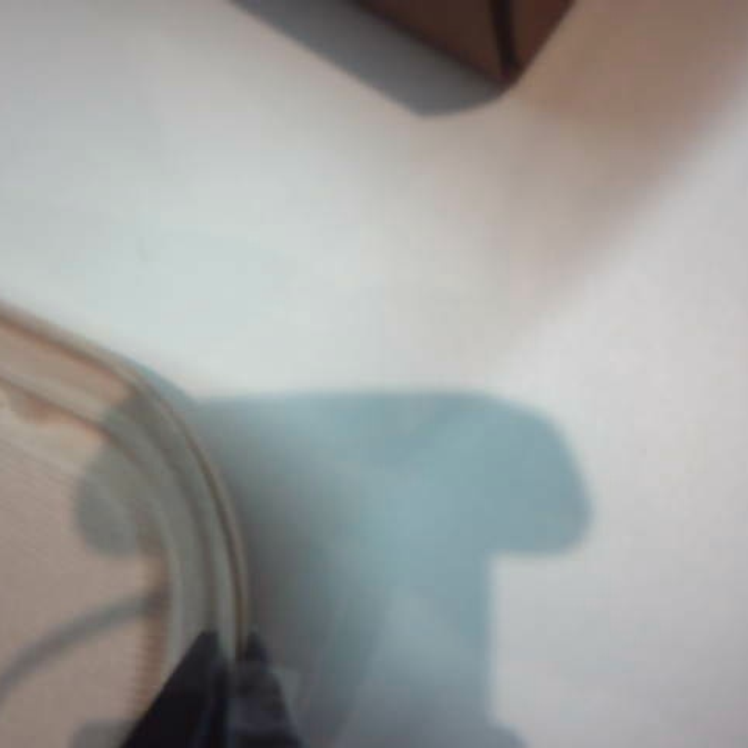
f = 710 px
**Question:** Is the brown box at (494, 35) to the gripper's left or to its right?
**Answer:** right

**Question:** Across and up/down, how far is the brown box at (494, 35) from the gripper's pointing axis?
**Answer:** right by 3.9 cm, then up by 7.2 cm

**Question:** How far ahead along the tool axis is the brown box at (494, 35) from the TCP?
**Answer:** approx. 5.9 cm

